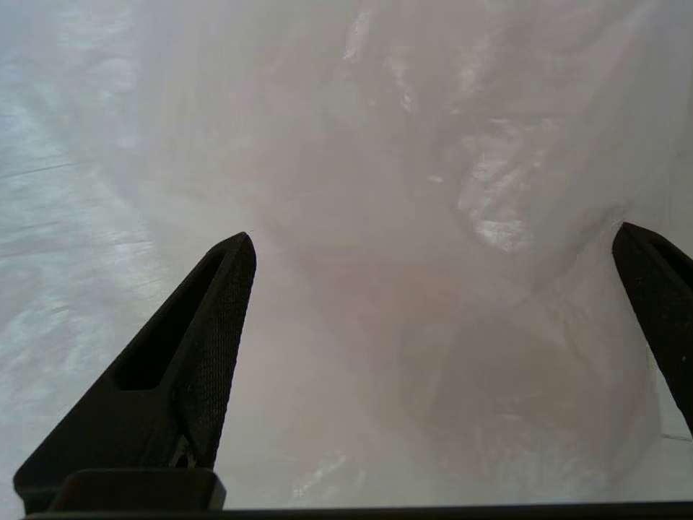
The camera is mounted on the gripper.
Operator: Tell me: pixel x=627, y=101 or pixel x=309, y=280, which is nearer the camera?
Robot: pixel x=627, y=101
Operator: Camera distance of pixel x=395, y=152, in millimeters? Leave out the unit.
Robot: 206
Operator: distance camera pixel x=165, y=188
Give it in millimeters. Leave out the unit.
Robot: 273
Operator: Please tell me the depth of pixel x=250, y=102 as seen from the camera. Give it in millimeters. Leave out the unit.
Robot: 225
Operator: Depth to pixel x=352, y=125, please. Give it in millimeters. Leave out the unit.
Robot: 209
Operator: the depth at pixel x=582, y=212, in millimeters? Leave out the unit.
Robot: 185
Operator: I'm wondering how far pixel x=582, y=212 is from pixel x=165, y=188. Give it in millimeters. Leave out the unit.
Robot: 217
